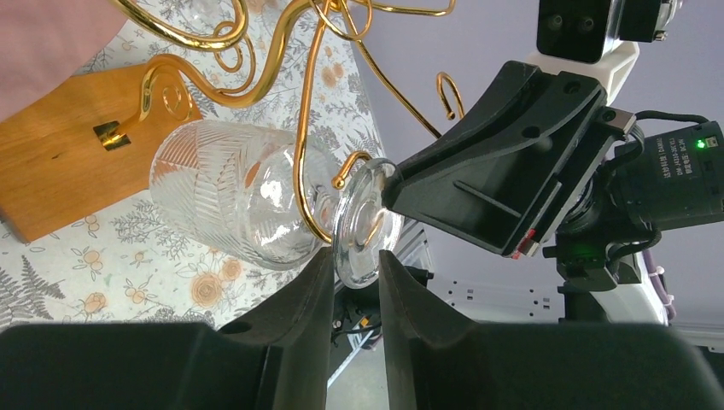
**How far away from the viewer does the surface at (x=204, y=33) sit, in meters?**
Roughly 0.483m.

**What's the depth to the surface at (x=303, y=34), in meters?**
Roughly 0.647m.

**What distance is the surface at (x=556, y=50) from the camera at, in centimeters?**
Roughly 20.8cm.

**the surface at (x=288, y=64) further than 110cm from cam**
No.

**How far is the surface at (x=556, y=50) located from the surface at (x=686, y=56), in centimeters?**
Roughly 55.0cm.

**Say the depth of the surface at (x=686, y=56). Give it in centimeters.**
Roughly 56.5cm.

